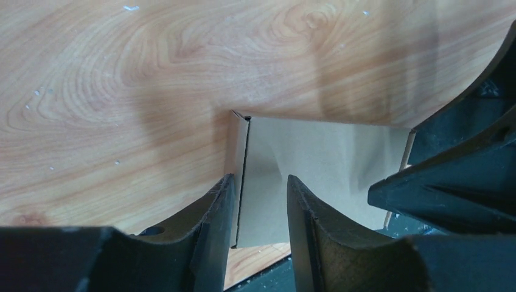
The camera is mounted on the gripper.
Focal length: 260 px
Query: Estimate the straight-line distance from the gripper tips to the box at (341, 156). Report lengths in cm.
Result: ~5.8 cm
